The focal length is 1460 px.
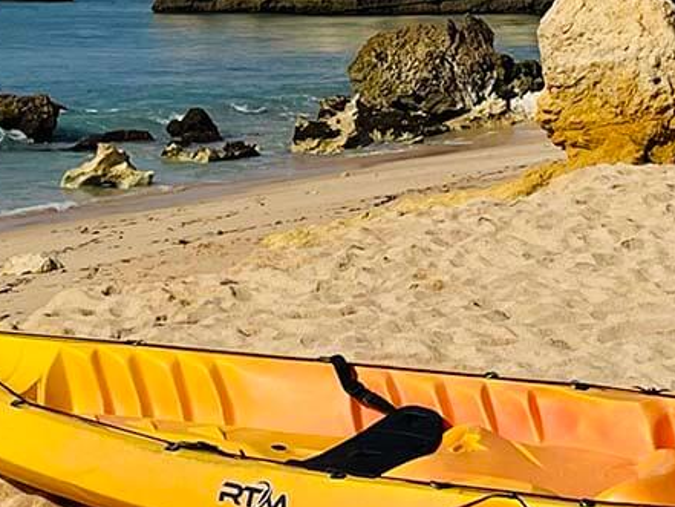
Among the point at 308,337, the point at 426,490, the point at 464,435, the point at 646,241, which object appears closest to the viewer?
the point at 426,490

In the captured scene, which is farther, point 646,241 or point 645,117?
point 645,117

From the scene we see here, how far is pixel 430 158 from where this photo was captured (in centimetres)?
1786

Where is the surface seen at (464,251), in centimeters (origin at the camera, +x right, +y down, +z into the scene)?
(75, -1, 872)

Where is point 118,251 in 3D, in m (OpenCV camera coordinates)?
(-1.71, -0.01, 11.43)

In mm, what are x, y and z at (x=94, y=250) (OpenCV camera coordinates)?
(-1931, -25, 11575)

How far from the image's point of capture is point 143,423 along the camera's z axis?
213 inches

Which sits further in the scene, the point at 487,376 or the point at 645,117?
the point at 645,117

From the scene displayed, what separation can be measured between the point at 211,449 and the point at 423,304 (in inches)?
125

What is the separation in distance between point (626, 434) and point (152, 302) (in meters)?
3.37

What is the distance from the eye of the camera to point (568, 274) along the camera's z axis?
8229 millimetres

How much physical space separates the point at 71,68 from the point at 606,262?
27854mm

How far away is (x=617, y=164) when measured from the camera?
11.1m

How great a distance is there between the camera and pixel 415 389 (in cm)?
540

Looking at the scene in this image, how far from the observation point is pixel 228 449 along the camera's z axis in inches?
203

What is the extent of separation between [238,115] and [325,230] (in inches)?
579

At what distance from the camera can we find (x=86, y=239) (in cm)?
1232

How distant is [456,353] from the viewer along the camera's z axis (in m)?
6.91

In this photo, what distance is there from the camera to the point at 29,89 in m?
29.4

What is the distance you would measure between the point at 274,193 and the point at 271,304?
24.1 feet

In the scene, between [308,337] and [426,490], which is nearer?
[426,490]

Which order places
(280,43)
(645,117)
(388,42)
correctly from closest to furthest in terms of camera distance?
(645,117) < (388,42) < (280,43)

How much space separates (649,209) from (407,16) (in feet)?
145
